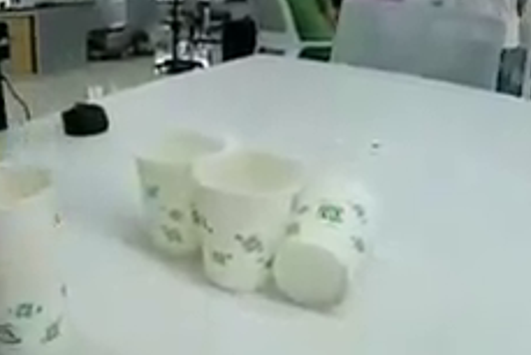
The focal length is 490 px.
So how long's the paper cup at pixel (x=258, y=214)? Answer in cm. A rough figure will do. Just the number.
10
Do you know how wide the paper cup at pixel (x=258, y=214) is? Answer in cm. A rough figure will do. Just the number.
6
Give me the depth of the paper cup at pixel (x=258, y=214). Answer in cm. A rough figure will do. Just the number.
32
